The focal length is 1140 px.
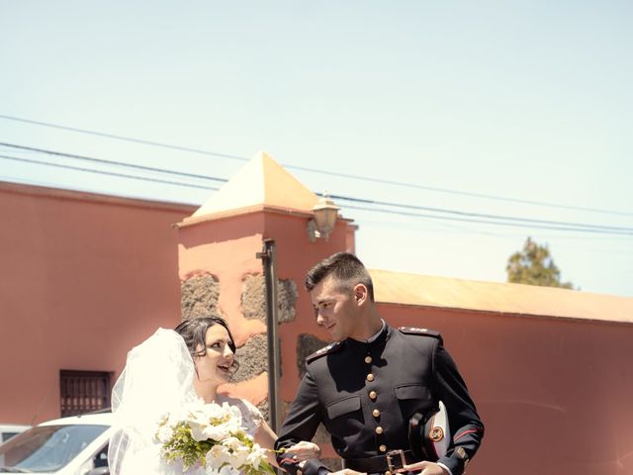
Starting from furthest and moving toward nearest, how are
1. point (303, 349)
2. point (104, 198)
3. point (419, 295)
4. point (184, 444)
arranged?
point (104, 198) > point (419, 295) > point (303, 349) > point (184, 444)

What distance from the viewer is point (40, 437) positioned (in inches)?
400

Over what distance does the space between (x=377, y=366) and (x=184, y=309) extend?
15.0 feet

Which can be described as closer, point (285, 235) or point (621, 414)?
point (285, 235)

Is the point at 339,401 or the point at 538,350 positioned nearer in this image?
the point at 339,401

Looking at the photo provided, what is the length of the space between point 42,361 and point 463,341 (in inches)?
300

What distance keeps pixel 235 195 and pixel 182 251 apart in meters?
0.65

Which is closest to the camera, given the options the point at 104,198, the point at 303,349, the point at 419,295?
the point at 303,349

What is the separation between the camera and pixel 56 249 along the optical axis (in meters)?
17.6

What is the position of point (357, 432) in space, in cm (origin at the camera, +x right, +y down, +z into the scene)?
(18, 84, 487)

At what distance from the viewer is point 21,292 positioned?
17.0 meters

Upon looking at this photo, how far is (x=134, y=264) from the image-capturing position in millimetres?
18406

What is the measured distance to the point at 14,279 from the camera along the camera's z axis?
16984 mm

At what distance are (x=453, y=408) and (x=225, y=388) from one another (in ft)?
14.8

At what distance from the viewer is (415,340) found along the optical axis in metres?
5.00

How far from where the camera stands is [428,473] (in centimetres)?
457

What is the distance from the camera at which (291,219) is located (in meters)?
9.28

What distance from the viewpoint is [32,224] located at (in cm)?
1734

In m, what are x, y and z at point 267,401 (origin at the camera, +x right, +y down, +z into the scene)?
(-0.38, 1.26, 8.78)

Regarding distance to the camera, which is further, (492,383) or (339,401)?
(492,383)

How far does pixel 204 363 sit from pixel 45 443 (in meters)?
5.08

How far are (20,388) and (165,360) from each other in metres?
12.0

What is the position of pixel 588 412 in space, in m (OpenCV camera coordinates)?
(3.15, 2.02, 13.14)
